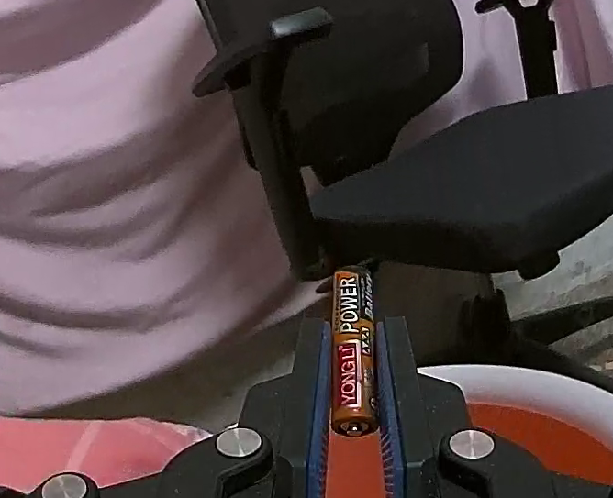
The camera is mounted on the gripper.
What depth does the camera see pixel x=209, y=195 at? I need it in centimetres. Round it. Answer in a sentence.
In this image, the depth of pixel x=209, y=195 is roughly 103 centimetres.

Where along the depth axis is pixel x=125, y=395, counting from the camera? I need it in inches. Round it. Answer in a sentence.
In this image, the depth of pixel x=125, y=395 is roughly 45 inches.

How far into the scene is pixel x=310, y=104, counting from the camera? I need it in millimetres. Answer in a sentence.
Measured from the camera, pixel x=310, y=104 is 835 millimetres away.

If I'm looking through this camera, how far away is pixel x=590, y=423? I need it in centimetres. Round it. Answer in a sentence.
In this image, the depth of pixel x=590, y=423 is roughly 24 centimetres.

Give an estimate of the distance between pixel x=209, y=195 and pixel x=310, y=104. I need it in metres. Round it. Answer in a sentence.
Measured point to point, pixel x=209, y=195 and pixel x=310, y=104 are 0.29 metres apart.

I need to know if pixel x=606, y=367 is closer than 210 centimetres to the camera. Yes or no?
Yes

